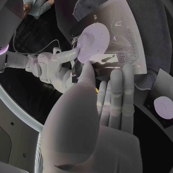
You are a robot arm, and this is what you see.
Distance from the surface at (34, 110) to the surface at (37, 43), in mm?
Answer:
Approximately 1186 mm.
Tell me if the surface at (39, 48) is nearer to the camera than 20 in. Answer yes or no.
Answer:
no
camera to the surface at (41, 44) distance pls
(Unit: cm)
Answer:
Around 90.5 cm.
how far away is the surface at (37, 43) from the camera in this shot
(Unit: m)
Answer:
It's about 0.862 m away.
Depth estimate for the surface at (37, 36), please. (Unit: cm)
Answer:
Somewhere near 81.6 cm.
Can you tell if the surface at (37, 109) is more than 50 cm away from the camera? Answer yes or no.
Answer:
yes
